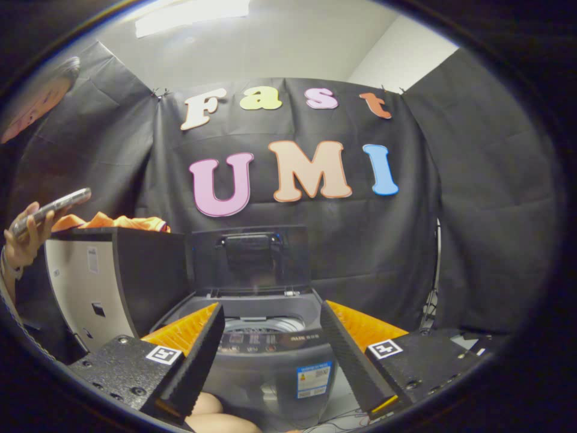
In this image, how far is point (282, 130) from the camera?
779 mm

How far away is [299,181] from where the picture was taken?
745 millimetres

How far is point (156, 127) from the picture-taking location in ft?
2.744

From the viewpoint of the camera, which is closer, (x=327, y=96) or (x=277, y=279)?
(x=277, y=279)

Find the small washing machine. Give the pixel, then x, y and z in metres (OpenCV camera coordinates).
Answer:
[269,361], at (-0.025, 0.261, 0.229)

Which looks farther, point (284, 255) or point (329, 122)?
point (329, 122)

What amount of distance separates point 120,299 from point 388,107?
1400 millimetres

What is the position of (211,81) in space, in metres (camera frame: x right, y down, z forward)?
(-0.454, -0.985, 0.882)

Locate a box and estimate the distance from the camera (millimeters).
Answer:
(116, 276), 218 millimeters

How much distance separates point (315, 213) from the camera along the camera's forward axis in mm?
738

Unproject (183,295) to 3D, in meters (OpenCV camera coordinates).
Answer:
(-0.287, 0.248, 0.443)

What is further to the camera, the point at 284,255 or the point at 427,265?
the point at 427,265

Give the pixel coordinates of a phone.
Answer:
(67, 201)

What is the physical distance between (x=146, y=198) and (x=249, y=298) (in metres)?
0.758

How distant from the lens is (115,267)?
220mm

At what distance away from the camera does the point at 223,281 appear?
49.8cm

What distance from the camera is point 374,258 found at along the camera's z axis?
741 mm

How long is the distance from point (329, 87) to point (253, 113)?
475 mm

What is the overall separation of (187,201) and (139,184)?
1.174 feet

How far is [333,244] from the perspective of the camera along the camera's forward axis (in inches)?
28.82
